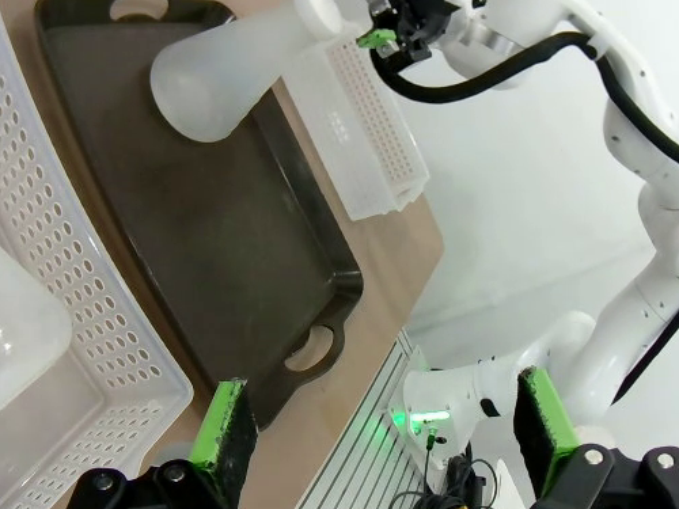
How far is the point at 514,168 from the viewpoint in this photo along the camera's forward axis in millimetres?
1523

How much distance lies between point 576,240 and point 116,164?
1.528 meters

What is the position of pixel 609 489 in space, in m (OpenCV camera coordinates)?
(0.057, 0.051, 0.086)

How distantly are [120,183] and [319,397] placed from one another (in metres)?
0.289

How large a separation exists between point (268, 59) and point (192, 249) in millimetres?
172

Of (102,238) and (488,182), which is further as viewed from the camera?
(488,182)

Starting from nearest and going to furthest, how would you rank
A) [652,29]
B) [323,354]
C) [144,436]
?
[144,436] < [323,354] < [652,29]

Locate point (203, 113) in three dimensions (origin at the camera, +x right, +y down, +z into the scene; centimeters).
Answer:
(-12.3, -12.5, 41.6)

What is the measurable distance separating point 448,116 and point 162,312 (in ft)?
4.468

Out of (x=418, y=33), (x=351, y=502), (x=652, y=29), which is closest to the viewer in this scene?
(x=418, y=33)

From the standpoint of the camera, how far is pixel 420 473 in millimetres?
947

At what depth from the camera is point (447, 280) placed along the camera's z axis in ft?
5.824

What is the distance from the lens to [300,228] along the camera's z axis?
56.6 cm

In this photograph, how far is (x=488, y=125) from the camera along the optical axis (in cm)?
149.3

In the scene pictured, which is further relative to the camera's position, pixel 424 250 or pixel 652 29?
pixel 652 29

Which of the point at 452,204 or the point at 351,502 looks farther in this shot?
the point at 452,204

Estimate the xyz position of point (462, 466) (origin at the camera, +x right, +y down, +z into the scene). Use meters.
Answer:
(0.281, 0.496, 1.054)

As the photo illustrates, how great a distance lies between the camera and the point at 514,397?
2.839 ft

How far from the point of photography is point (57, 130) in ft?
1.061

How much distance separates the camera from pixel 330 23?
36.7cm

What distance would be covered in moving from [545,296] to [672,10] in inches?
42.21

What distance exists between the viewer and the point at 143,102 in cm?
40.5

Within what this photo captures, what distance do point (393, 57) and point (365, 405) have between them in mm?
611
